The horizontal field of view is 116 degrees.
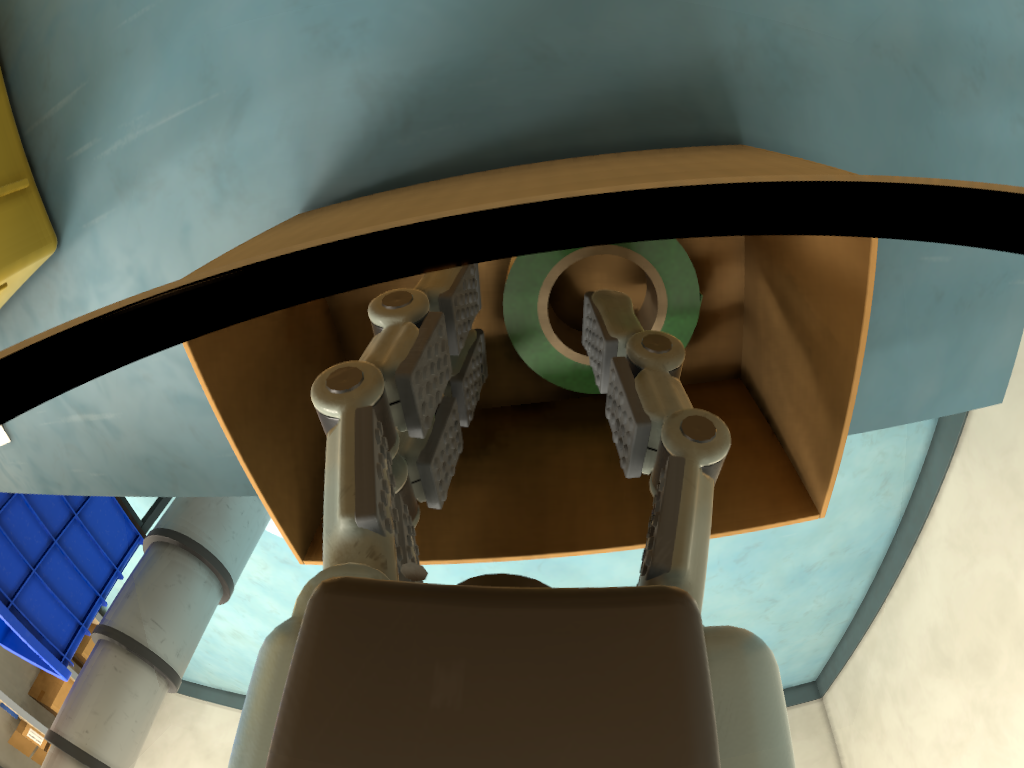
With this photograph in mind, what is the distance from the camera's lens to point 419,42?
131mm

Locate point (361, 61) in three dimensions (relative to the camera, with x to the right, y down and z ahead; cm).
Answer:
(-4.9, -10.4, 13.5)

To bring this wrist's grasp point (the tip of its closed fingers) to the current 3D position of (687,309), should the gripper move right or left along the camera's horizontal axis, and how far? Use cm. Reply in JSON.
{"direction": "right", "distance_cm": 4.9}

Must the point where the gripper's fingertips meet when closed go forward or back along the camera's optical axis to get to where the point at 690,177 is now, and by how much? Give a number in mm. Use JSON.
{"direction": "back", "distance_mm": 57}

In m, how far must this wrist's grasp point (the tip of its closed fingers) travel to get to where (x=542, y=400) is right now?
0.053

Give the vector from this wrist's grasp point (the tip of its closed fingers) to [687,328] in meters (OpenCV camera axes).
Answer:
(0.050, -0.003, 0.009)

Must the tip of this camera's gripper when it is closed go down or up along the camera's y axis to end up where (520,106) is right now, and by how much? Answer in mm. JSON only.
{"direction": "up", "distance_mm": 72}

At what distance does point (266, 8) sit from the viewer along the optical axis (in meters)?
0.123

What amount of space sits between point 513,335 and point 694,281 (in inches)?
2.34

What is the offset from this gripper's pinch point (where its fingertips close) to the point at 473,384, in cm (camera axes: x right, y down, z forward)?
(-1.7, 1.5, 0.3)

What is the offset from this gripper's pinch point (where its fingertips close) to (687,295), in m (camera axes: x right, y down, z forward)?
(0.049, -0.012, 0.004)

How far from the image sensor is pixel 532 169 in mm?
133

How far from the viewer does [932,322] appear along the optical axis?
0.541 ft

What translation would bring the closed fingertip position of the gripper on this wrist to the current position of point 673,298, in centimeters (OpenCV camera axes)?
(4.4, -1.1, 0.5)

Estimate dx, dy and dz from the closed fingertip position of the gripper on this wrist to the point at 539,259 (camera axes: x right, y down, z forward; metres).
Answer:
(0.002, -0.022, 0.001)

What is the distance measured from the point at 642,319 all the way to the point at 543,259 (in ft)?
0.141

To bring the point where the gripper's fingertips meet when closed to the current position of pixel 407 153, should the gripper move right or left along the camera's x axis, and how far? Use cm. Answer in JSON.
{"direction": "left", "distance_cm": 4.0}

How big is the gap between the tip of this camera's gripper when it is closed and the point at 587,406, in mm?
52

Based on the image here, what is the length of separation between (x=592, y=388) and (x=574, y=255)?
46 mm

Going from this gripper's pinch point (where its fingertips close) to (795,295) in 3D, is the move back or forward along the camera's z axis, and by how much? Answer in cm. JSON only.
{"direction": "back", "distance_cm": 2.2}
